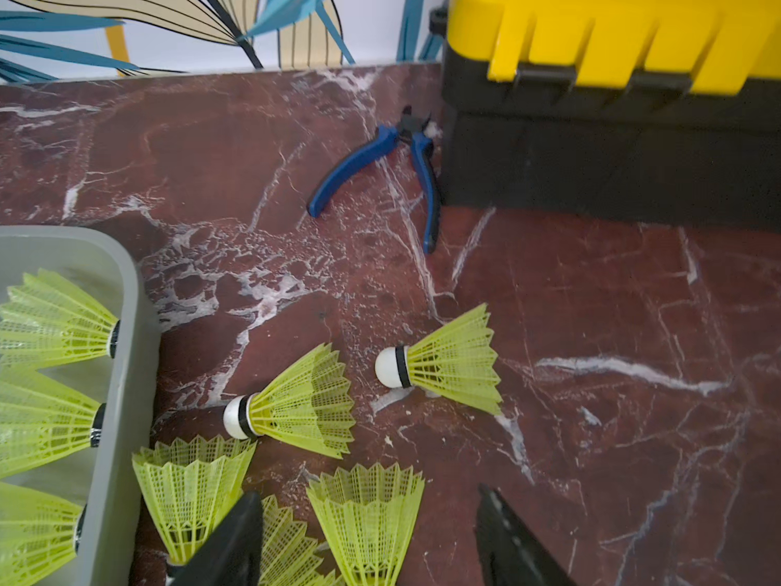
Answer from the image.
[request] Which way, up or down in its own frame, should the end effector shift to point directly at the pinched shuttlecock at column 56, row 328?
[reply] It's down in the gripper's frame.
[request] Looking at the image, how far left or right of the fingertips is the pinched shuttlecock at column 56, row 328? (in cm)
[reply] 20.1 cm left, roughly.
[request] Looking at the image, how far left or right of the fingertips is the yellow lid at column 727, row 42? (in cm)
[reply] 16.5 cm right, roughly.
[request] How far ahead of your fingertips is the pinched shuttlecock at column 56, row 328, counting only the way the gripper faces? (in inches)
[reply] I'd say 5.1 in.
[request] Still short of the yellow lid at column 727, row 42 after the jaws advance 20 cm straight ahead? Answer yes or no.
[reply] No.
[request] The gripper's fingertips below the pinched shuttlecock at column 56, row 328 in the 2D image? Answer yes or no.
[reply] Yes.
